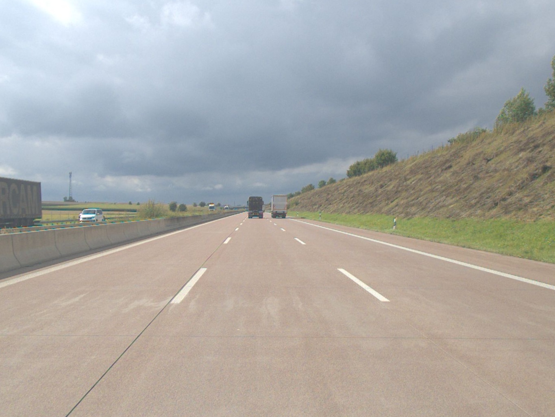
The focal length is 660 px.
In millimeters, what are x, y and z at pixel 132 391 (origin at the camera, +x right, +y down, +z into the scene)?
(-1234, 1488, 5587)

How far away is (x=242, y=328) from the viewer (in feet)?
27.6

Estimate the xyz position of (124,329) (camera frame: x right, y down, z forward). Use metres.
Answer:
(-1.94, 1.46, 8.32)

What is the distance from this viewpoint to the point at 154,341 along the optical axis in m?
7.53

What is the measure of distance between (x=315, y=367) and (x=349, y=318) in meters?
3.02

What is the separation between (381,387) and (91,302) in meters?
6.28

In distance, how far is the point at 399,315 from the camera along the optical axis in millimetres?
9655

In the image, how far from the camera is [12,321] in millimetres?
8709

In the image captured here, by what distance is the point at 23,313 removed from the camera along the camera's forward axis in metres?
9.44

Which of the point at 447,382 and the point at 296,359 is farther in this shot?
the point at 296,359

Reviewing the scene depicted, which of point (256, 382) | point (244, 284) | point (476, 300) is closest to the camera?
point (256, 382)

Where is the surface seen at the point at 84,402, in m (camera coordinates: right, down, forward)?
(-1.54, 1.47, 5.20)

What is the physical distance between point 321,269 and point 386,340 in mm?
8884

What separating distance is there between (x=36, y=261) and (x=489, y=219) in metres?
28.9

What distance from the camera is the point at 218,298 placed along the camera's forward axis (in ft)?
36.7

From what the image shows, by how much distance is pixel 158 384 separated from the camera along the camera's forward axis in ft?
18.9

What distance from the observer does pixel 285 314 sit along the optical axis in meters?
9.54

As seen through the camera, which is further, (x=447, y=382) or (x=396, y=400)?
(x=447, y=382)

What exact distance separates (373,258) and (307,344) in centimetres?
1328

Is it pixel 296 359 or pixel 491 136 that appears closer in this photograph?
pixel 296 359

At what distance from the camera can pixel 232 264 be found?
1797 cm

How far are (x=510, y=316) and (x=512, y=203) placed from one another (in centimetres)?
3121

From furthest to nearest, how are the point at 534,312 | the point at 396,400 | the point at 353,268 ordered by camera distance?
the point at 353,268
the point at 534,312
the point at 396,400
